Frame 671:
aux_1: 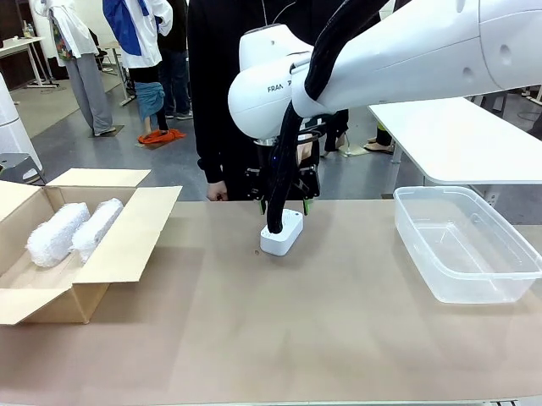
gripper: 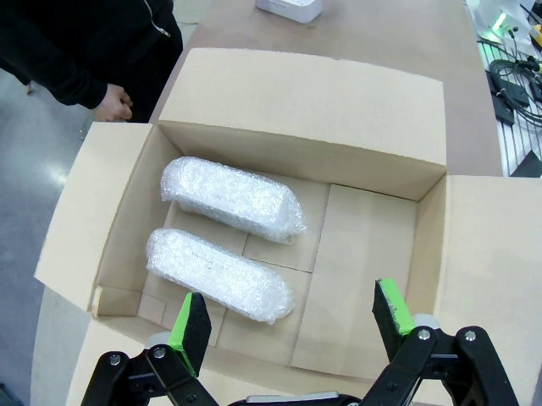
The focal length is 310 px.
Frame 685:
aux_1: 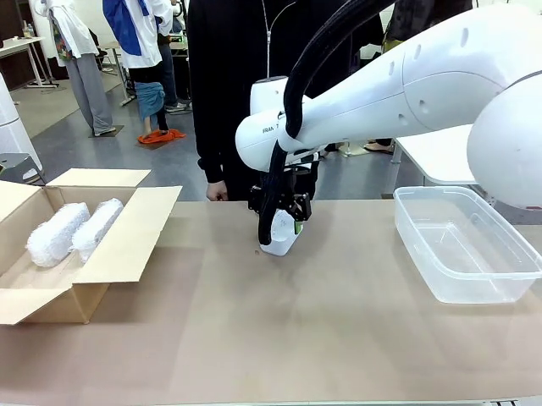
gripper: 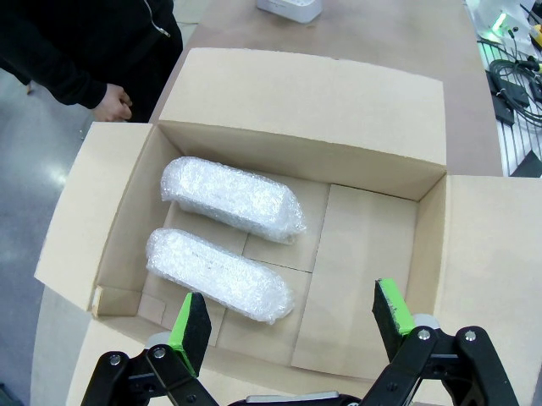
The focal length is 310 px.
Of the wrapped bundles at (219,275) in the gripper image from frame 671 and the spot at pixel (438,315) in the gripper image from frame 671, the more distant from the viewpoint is the wrapped bundles at (219,275) in the gripper image from frame 671.
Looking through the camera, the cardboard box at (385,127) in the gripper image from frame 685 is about 314 millimetres away.
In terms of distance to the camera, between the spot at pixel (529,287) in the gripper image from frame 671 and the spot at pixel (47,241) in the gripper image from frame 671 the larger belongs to the spot at pixel (47,241) in the gripper image from frame 671.
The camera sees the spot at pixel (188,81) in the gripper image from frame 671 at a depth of 363 millimetres.
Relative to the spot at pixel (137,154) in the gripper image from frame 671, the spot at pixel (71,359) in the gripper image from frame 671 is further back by 884 millimetres.
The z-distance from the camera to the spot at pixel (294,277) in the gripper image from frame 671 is 377 millimetres.
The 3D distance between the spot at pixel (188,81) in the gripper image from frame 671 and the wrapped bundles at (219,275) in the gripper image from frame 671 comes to 244 millimetres.
